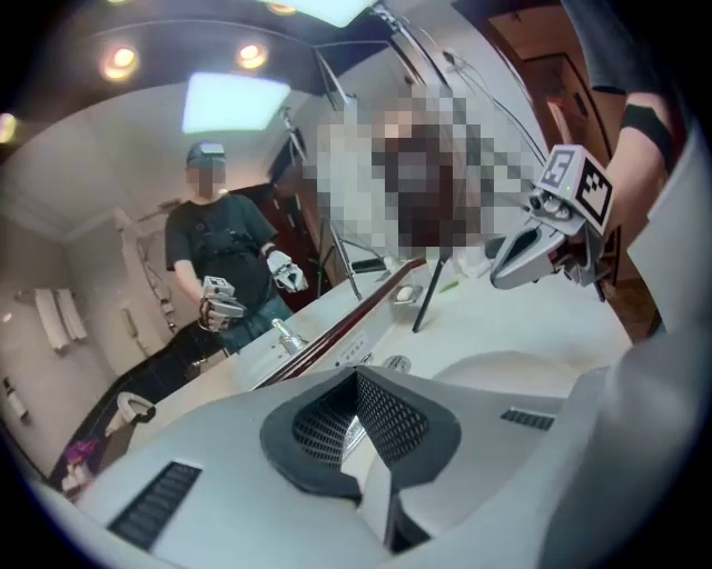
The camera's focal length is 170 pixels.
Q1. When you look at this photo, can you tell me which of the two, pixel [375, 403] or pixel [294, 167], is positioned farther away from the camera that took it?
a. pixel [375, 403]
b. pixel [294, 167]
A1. b

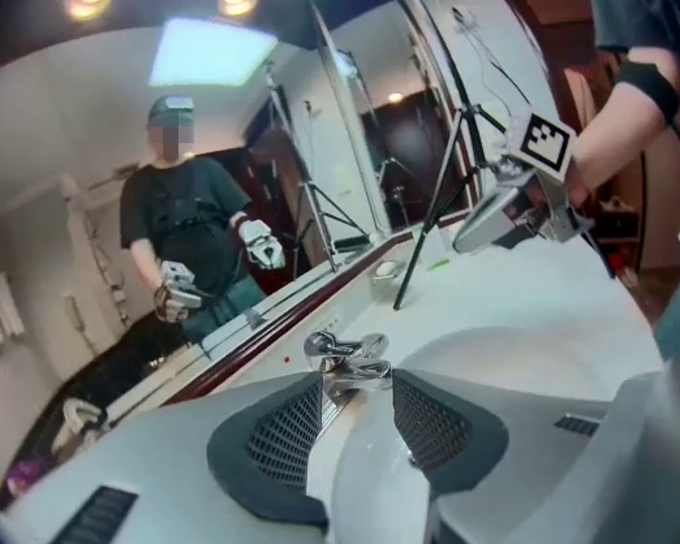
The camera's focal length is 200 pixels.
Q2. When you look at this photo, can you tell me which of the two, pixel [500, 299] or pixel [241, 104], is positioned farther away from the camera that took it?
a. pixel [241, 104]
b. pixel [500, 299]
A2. a

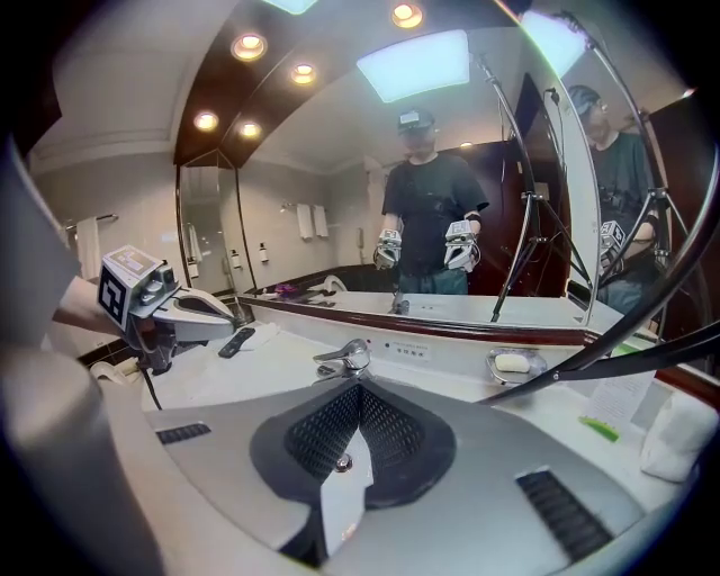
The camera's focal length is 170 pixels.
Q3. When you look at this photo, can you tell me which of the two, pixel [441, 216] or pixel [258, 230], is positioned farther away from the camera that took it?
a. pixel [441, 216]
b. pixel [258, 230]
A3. b

